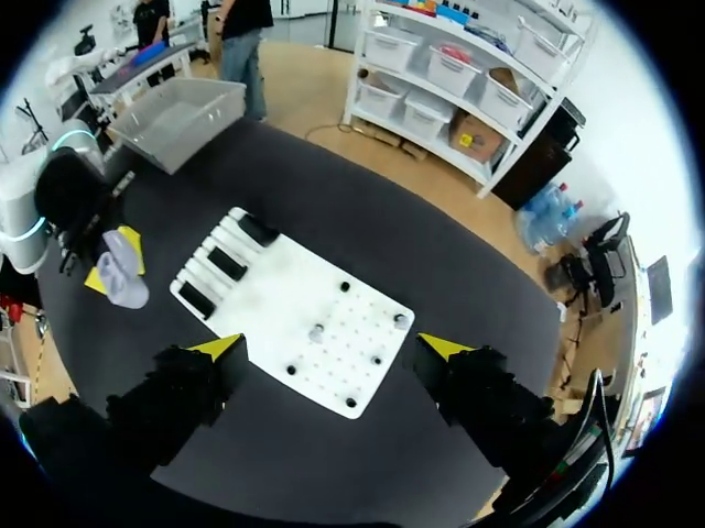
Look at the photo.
Between the surface at [209, 366] and the surface at [220, 134], the one that comes first in depth is the surface at [209, 366].
The estimated depth of the surface at [342, 113] from the camera is 160.6 cm.
In the real scene, the surface at [238, 404] and the surface at [170, 138] are separated by 42.3 cm, point to point.
The vector from the surface at [220, 134] to the surface at [308, 373] has a length of 46.3 cm.
Between the surface at [514, 233] and the surface at [209, 366], the distance is 188.5 cm.
Measured from the camera, the closer of the surface at [308, 373] and the surface at [170, 138] is the surface at [308, 373].
Seen from the camera, the surface at [238, 404] lies at a depth of 22.1 cm.
The distance from the camera to the surface at [514, 233] comes out to 136.5 cm.
